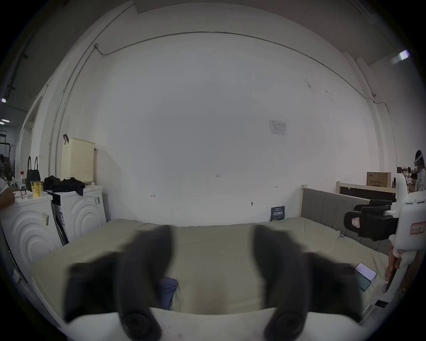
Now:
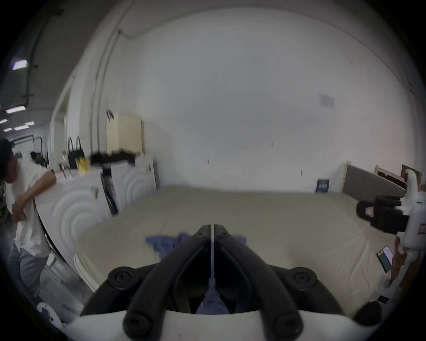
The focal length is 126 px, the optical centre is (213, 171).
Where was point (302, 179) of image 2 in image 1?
[252, 209]
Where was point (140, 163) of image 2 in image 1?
[88, 193]
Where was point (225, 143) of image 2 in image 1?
[169, 177]
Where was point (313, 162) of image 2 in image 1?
[264, 191]
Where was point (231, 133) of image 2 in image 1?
[175, 167]
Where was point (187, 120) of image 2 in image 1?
[134, 152]
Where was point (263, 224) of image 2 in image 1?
[200, 264]
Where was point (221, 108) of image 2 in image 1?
[167, 141]
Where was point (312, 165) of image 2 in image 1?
[263, 194]
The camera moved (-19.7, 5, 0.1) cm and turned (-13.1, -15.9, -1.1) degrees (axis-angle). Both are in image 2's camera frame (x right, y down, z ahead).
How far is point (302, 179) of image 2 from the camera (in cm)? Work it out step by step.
In image 1: (252, 209)
Lens distortion: too large to triangulate
Depth ≈ 109.0 cm
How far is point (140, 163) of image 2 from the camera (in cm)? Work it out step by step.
In image 1: (88, 193)
Lens distortion: too large to triangulate
Depth ≈ 108.2 cm
